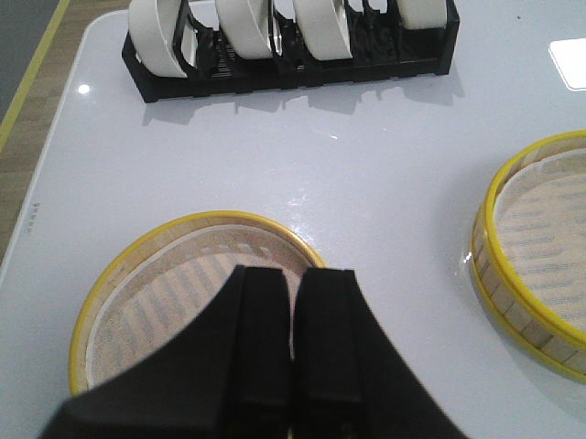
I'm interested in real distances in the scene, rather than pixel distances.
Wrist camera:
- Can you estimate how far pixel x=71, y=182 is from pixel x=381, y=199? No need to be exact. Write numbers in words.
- thirty-six centimetres
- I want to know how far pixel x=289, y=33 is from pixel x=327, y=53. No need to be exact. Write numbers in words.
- nine centimetres
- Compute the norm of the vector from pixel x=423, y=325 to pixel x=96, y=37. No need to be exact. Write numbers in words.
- sixty-two centimetres
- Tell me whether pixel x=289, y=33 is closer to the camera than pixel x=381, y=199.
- no
